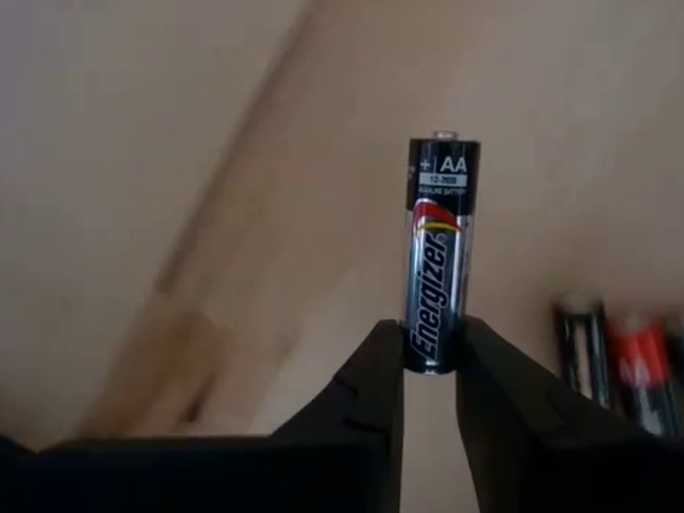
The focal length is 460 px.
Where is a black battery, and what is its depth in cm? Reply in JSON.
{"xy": [577, 311], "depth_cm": 13.6}
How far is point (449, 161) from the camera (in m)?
0.09
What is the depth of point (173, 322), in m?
0.14
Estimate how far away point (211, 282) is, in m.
0.14
